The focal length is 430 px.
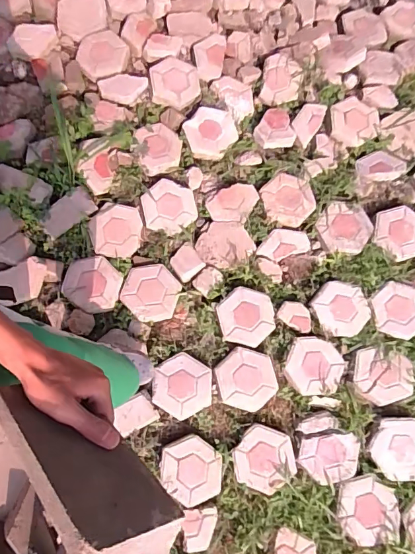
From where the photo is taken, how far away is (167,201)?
1.63 m

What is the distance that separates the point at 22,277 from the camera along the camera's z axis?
4.553 feet

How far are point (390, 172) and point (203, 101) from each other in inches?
30.95

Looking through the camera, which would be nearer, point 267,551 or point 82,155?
point 267,551

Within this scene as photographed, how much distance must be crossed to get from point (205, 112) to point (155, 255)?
62.5 cm

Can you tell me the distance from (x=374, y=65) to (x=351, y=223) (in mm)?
730

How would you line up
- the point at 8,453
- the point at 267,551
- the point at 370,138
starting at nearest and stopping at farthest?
1. the point at 8,453
2. the point at 267,551
3. the point at 370,138

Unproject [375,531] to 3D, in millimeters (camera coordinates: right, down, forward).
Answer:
(504, 804, 1395)

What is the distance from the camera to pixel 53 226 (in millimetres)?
1500

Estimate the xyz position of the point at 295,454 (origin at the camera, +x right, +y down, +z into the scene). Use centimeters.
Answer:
(26.7, 58.9, 144.0)

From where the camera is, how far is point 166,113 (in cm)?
172.5

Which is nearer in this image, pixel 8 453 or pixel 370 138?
pixel 8 453

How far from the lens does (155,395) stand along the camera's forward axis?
1.41 m

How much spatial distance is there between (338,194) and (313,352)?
0.62m

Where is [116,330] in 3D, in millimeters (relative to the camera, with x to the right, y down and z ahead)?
(-340, 191, 1466)

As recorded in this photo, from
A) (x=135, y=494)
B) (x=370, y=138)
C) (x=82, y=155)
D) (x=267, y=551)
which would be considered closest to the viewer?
(x=135, y=494)

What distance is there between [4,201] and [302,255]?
1113 millimetres

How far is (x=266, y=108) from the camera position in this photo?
5.904 feet

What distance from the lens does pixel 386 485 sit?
1.45 meters

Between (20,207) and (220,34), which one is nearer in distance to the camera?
(20,207)

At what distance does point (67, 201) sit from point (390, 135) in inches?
50.88

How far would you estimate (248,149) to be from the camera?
1.73m

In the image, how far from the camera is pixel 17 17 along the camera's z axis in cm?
170.2
